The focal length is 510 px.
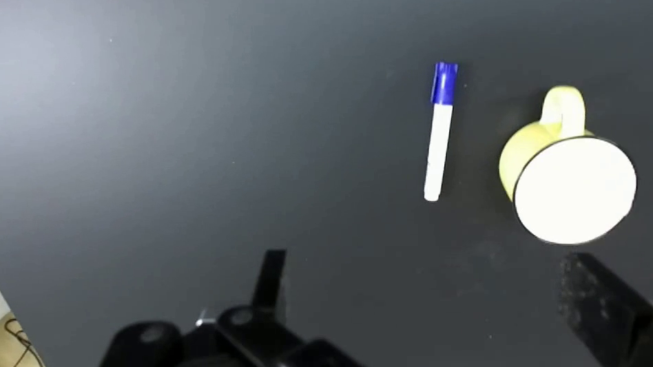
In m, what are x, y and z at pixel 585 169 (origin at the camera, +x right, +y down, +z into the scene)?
(0.204, -0.011, 0.397)

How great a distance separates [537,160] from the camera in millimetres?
398

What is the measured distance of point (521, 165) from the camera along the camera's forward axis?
1.384ft

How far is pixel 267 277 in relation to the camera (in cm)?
13.2

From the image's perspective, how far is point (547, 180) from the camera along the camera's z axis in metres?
0.402

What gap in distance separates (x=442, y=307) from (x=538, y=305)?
0.103 metres

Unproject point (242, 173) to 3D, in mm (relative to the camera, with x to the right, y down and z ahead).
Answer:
(-87, -10, 525)

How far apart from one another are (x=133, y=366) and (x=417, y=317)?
0.502 metres

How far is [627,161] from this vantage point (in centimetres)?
39.3

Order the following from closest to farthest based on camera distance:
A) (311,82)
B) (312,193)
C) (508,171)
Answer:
(508,171) < (311,82) < (312,193)

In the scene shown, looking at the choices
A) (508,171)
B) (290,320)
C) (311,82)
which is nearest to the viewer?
(508,171)

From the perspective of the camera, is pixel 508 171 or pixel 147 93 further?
pixel 147 93

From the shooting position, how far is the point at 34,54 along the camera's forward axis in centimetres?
50.6

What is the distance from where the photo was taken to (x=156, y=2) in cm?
47.6

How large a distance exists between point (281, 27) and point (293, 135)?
0.101 m

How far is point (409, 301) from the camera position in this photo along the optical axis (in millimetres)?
557

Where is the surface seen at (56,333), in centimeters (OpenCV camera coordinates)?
(-33.4, 18.7, 62.3)

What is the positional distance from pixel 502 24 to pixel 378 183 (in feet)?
0.604

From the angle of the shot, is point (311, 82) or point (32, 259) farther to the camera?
point (32, 259)

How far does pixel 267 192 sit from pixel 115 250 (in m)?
0.195

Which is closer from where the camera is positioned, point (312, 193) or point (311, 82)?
point (311, 82)

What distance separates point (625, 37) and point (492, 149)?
0.472 ft

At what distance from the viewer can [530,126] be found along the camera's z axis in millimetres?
462
